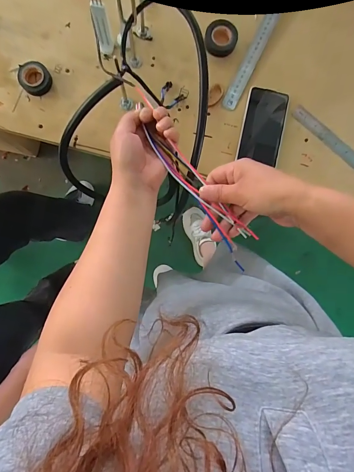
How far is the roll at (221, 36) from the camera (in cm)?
54.5
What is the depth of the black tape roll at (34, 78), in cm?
53.2
